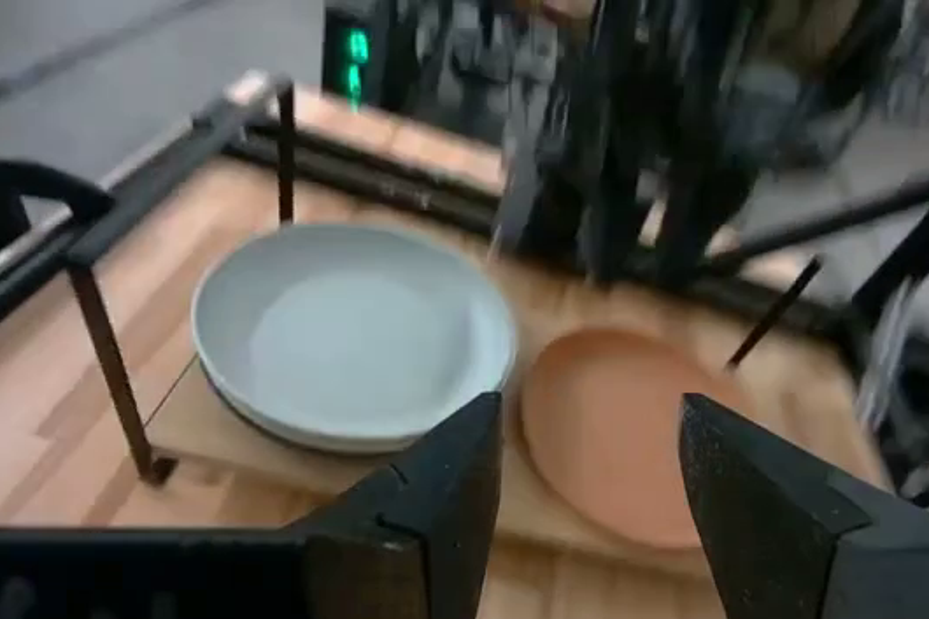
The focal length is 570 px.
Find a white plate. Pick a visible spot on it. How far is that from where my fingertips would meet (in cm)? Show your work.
Where the fingertips would meet: at (600, 419), depth ≈ 11.0 cm
White plate: at (354, 327), depth ≈ 38.2 cm
Forward = object depth − fingertip depth = 38.2 − 11.0 = 27.2 cm
Right of the fingertips ≈ -14.0 cm
Down from the fingertips ≈ -1.5 cm
Total distance = √(forward² + right² + down²) = √(27.2² + (-14.0)² + (-1.5)²) = 30.6 cm
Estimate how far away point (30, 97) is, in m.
1.872
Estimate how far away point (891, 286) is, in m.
0.607
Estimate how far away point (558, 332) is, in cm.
48.3
